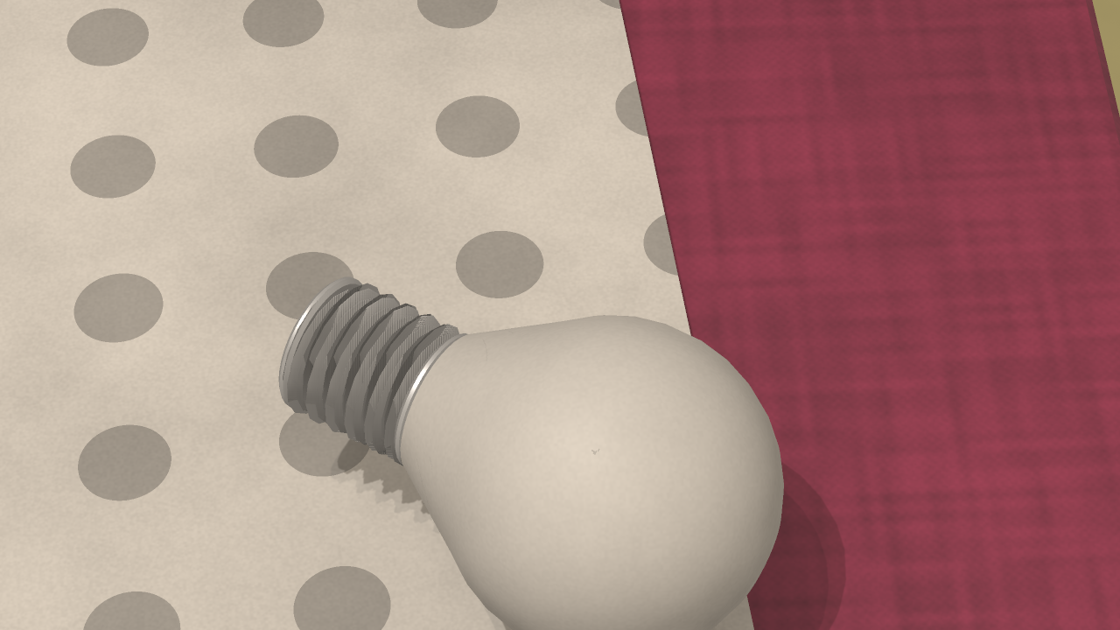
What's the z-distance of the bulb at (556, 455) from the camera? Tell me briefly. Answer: Close to 408 millimetres.
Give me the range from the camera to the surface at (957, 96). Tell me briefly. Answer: Roughly 531 millimetres from the viewpoint.
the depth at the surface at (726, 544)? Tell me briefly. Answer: 413 millimetres or so.
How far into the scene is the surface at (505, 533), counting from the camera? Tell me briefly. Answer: 412 millimetres from the camera.
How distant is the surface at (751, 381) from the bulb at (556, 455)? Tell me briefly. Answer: approx 87 millimetres
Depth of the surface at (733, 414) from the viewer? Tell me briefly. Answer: Around 417 millimetres.
